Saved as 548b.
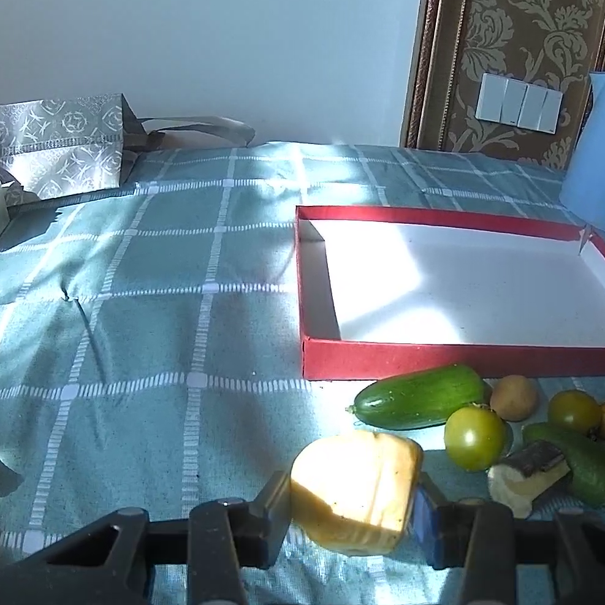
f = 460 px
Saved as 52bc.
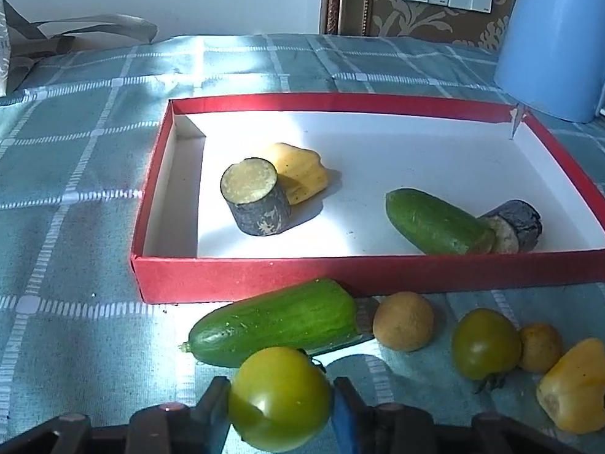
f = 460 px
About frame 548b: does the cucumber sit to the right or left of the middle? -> right
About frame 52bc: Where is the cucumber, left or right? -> right
